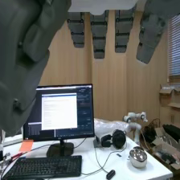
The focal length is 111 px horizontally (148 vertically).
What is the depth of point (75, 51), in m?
2.624
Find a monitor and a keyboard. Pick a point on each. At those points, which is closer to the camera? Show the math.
Monitor: pixel (60, 112), depth ≈ 88.6 cm
Keyboard: pixel (44, 166), depth ≈ 69.7 cm
Depths: 69.7 < 88.6
Closer: keyboard
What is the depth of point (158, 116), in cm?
312.1
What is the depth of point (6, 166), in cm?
74.8
